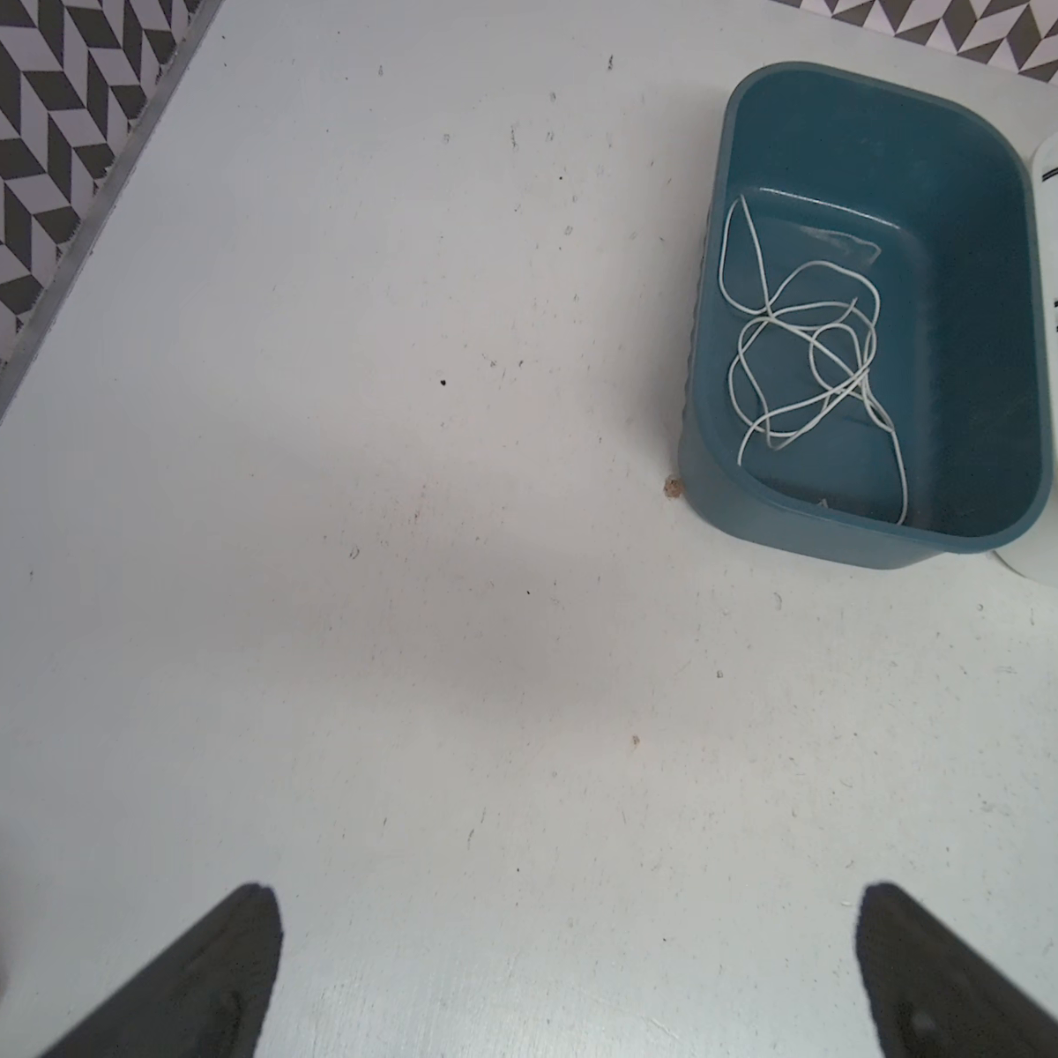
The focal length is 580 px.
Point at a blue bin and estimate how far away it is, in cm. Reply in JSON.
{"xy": [886, 185], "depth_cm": 35.4}
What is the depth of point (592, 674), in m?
0.28
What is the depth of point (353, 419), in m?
0.30
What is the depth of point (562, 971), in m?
0.24
